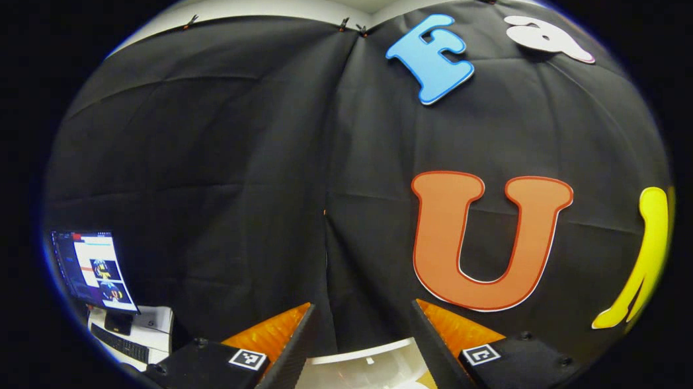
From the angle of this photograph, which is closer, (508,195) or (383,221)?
(508,195)

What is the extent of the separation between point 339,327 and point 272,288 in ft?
0.871

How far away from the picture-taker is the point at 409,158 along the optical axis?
1.445 feet

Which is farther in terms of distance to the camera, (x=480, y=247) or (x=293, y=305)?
(x=293, y=305)

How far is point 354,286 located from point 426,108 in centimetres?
55.5

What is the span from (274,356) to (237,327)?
0.711m

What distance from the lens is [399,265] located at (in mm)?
419

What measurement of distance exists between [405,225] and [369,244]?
0.108 meters

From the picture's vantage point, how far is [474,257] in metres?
0.310

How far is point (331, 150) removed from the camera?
0.588 meters

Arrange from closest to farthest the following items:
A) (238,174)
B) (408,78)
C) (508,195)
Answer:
(508,195)
(408,78)
(238,174)

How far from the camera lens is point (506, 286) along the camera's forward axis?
246 mm

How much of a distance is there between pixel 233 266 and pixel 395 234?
0.470m

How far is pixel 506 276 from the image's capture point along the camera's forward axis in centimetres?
25.3

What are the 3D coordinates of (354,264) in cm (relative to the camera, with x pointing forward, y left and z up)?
(52.9, -1.8, -20.9)

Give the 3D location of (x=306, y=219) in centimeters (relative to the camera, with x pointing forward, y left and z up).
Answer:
(57.8, 11.2, -7.8)

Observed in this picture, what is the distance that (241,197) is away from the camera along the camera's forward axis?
521mm

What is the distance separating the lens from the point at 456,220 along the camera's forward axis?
0.343m

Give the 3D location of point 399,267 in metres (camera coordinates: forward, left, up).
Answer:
(0.418, -0.112, -0.179)

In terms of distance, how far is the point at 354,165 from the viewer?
1.743ft

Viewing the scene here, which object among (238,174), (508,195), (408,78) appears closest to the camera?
(508,195)

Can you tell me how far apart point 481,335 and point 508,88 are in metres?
0.441

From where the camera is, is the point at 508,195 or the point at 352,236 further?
the point at 352,236
